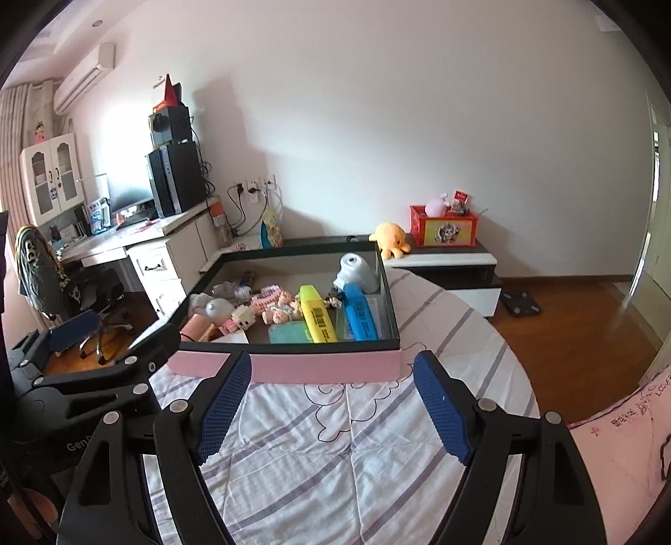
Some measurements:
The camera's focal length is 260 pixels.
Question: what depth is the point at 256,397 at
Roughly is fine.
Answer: 25 cm

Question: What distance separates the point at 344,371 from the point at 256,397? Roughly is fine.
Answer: 10 cm

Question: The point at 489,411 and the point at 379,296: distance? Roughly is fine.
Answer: 26 cm

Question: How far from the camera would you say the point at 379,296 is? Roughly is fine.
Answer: 32 cm

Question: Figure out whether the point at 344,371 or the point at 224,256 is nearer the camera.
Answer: the point at 344,371

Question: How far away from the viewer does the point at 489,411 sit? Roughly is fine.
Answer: 7 cm

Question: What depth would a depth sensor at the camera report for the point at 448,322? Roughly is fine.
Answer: 31 cm

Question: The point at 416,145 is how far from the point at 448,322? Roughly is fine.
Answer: 119 cm

